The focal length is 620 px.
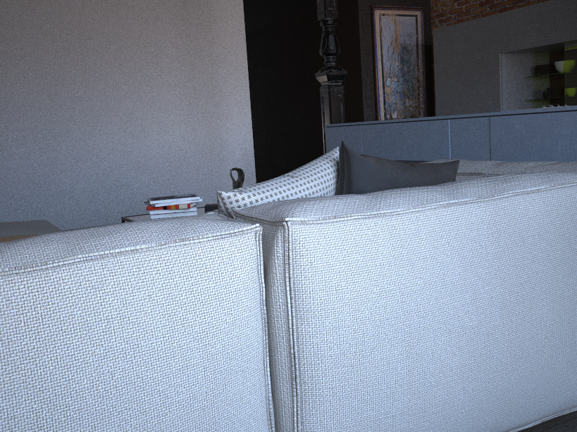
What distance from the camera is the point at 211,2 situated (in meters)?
6.53

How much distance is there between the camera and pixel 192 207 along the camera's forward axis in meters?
3.29

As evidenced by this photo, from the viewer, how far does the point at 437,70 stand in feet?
22.9

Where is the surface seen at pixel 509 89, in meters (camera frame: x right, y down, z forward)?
(2.20, -1.27, 6.28)

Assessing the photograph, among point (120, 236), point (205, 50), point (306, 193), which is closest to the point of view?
point (120, 236)

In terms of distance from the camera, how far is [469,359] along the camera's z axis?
57.7 inches

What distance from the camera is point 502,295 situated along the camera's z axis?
1.51 metres

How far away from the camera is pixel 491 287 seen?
1.50m

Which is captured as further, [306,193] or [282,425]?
[306,193]

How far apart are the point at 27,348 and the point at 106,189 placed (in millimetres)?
5375

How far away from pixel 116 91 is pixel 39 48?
0.79m

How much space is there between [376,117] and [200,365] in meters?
6.78

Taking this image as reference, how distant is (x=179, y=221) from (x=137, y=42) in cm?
540

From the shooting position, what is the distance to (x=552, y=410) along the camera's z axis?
170 centimetres

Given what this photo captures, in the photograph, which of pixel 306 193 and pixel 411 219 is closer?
pixel 411 219

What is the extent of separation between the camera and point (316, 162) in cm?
176

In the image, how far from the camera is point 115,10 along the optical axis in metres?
6.07

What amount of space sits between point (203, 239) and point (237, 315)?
16cm

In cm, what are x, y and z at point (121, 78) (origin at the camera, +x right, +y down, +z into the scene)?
(-166, -137, 616)

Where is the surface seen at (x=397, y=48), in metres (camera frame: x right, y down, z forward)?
(1.34, -2.06, 7.68)

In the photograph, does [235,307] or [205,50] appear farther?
[205,50]

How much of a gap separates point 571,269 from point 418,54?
661 cm

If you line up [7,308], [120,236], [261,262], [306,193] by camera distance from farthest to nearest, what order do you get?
[306,193], [261,262], [120,236], [7,308]
